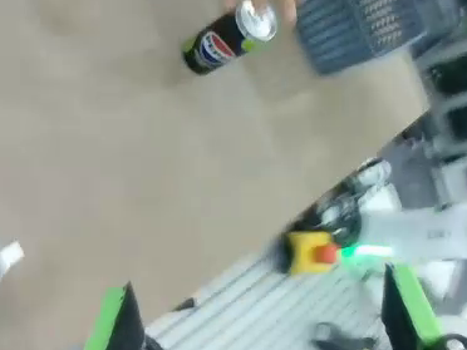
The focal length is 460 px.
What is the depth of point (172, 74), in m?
0.603
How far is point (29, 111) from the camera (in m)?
0.479
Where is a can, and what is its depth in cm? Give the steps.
Position in the image: (230, 43)
Edge pixels: (216, 18), (243, 55)
Size in the image = sqrt((243 - 216)**2 + (55 - 18)**2) = 46 px
Physical size ~ 5.5 cm
Distance from the camera = focal length * physical size / size in the image = 460 * 5.5 / 46 = 55.0 cm
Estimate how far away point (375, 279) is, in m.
0.935
